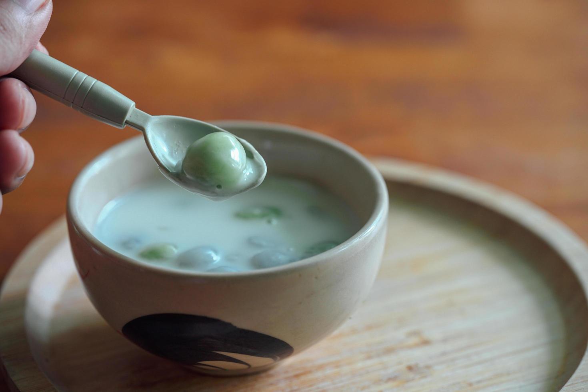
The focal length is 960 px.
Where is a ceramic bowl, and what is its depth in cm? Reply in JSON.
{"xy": [241, 297], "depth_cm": 27.7}
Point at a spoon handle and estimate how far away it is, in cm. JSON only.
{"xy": [74, 89], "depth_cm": 29.5}
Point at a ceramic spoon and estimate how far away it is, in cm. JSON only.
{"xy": [126, 113], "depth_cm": 30.0}
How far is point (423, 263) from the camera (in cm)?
38.2
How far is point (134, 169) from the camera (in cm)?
35.7
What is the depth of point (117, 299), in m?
0.29
